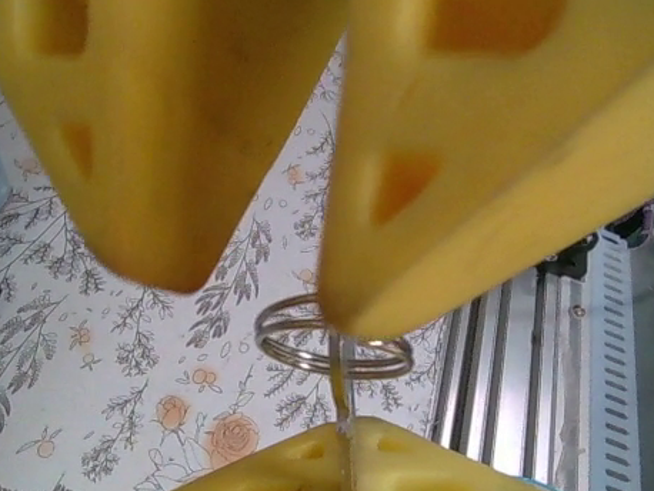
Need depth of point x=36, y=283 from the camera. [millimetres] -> 340mm.
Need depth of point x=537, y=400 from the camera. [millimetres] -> 385mm.
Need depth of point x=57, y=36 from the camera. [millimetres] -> 61mm.
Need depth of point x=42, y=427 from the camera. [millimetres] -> 301mm.
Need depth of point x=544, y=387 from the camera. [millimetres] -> 392mm.
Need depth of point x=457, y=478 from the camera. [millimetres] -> 70mm.
